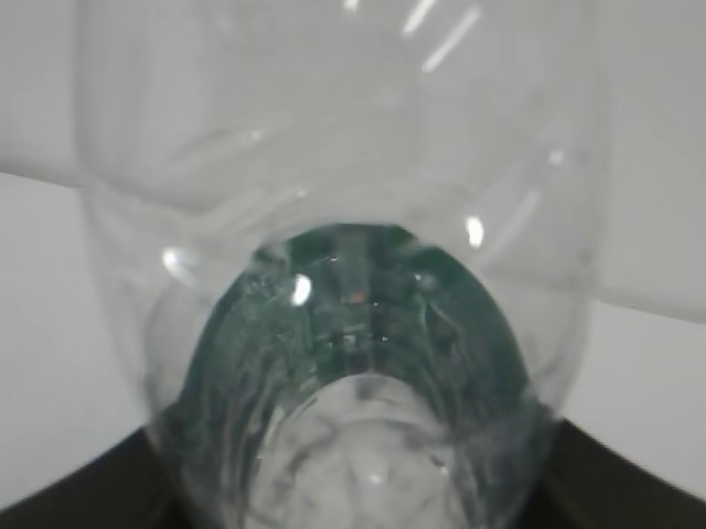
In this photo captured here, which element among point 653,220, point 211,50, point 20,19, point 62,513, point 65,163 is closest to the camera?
point 62,513

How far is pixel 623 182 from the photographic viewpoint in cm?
43.0

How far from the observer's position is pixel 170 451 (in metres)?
0.077

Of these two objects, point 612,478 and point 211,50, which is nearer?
point 612,478

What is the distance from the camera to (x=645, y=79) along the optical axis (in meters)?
0.375

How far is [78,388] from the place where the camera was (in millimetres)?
410

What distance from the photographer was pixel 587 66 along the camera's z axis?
0.378m

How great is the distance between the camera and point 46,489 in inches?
2.63

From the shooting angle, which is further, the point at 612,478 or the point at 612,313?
the point at 612,313

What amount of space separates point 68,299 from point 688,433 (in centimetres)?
50.9

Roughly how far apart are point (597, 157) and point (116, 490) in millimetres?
423

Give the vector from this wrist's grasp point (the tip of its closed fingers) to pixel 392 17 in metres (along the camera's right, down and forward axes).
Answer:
(0.025, -0.173, 0.231)

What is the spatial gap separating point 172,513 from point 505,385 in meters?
0.057

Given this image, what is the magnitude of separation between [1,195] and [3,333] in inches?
10.57

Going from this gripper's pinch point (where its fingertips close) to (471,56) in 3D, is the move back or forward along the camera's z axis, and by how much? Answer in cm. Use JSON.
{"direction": "forward", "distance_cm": 24.3}

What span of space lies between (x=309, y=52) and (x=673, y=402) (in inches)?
14.09

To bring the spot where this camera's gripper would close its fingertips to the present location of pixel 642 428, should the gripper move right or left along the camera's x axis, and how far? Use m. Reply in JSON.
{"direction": "right", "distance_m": 0.200}

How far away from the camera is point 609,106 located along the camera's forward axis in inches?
15.53

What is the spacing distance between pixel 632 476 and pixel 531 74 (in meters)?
0.347

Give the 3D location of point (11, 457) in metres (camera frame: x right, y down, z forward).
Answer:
(-0.228, 0.142, 0.361)

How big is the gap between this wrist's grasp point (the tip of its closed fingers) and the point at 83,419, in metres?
0.342

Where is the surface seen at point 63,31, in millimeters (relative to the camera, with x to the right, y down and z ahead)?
(-287, -210, 536)

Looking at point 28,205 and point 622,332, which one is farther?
point 28,205

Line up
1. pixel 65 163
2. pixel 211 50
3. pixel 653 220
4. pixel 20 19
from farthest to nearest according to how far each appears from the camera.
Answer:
1. pixel 65 163
2. pixel 20 19
3. pixel 653 220
4. pixel 211 50

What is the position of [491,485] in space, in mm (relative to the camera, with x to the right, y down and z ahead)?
(22, 38, 87)

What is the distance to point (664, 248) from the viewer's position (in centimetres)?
45.3

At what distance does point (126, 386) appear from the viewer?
41.1 centimetres
